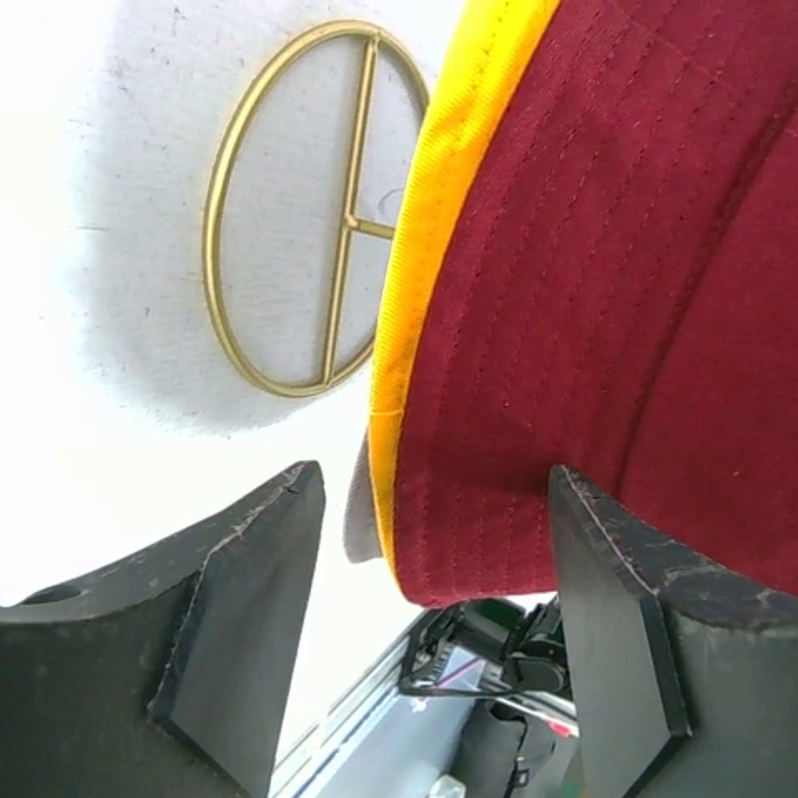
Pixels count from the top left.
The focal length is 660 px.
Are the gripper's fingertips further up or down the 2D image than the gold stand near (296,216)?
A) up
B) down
B
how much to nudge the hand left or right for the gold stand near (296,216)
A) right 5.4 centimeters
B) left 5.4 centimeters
B
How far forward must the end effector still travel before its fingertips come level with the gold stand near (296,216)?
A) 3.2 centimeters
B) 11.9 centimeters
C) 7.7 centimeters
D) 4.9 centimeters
B
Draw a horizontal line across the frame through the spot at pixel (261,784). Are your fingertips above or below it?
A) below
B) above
B
